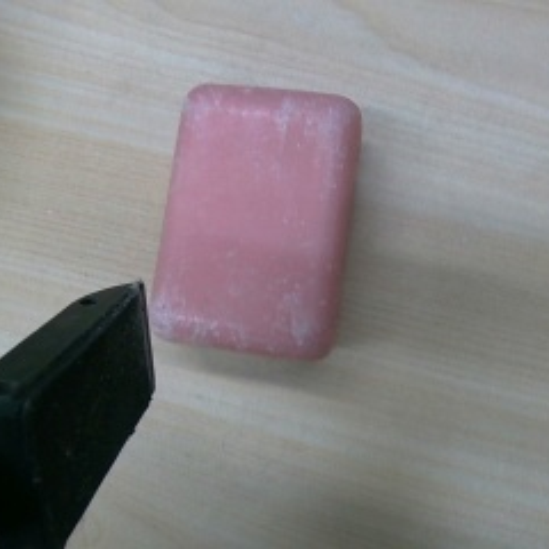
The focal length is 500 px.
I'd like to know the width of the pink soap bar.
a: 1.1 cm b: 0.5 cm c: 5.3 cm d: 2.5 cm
c
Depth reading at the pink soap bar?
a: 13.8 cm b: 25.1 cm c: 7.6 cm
a
